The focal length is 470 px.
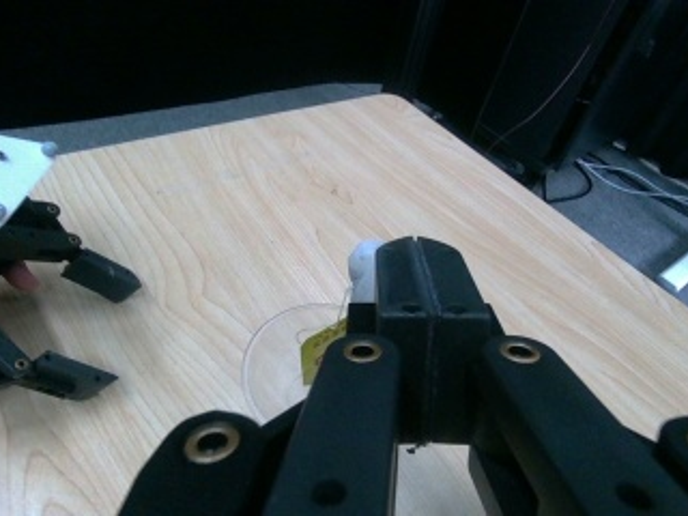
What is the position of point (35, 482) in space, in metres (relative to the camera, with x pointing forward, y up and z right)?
(0.235, -0.110, -0.151)

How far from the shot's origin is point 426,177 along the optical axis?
490 millimetres

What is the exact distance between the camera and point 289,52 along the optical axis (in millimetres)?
1255

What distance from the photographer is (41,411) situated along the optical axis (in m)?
0.26

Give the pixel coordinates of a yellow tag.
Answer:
(323, 347)

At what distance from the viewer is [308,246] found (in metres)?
0.38

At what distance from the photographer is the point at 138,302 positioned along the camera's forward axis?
320 millimetres

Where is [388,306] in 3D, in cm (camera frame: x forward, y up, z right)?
(8.5, -0.9, 0.8)

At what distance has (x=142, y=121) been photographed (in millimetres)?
1180

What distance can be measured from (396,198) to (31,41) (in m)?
0.82

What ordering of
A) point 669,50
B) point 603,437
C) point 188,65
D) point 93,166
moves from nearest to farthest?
point 603,437 → point 93,166 → point 188,65 → point 669,50

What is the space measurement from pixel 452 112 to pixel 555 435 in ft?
5.40

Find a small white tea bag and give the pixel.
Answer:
(364, 267)

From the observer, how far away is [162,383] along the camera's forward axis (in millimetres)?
282

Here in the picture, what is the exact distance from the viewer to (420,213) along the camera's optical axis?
0.44 metres

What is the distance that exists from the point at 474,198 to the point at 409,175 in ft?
0.23

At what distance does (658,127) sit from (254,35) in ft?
5.29

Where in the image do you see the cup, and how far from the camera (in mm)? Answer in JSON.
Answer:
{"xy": [269, 366], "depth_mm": 211}

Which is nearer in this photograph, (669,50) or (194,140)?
(194,140)
